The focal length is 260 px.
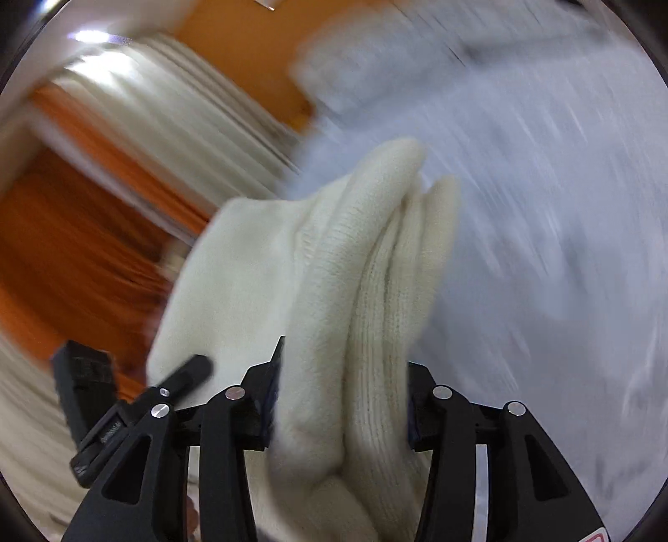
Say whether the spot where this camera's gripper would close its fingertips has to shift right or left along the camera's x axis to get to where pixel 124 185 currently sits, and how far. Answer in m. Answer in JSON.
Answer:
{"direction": "left", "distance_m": 1.140}

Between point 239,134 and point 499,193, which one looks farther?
point 239,134

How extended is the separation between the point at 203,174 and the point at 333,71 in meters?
0.977

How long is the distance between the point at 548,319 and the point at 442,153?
1.084ft

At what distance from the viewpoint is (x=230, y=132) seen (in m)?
1.544

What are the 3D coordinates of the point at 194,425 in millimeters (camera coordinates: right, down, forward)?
(-46, 47, 65)

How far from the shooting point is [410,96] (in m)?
0.612

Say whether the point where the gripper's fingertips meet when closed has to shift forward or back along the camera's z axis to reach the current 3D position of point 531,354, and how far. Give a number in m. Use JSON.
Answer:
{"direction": "forward", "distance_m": 0.036}

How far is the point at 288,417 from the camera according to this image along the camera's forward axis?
0.245ft

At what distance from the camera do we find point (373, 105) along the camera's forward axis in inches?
30.03

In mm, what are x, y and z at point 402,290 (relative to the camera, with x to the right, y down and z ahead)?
(26, 4, 100)

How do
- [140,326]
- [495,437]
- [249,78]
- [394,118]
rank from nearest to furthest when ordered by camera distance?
[495,437]
[394,118]
[140,326]
[249,78]

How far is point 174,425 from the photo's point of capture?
0.061m

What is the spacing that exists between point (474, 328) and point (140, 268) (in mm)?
1978

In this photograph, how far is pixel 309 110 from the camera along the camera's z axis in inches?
64.54

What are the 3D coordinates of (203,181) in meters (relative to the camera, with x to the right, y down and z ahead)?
(-0.806, -0.609, 1.351)

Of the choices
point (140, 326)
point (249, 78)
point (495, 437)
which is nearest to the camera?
point (495, 437)

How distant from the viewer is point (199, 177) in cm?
133.2

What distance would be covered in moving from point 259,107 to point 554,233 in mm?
2431

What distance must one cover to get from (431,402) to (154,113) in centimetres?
197.2

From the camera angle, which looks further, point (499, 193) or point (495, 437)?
point (499, 193)

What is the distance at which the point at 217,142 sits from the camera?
1449mm

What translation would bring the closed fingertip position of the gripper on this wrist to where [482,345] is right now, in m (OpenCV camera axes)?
(0.129, 0.021, 0.071)

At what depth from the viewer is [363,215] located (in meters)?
0.101

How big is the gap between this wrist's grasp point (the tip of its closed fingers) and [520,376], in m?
0.161

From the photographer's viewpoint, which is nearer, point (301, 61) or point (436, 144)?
point (436, 144)

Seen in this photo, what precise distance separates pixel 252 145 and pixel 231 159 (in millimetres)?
257
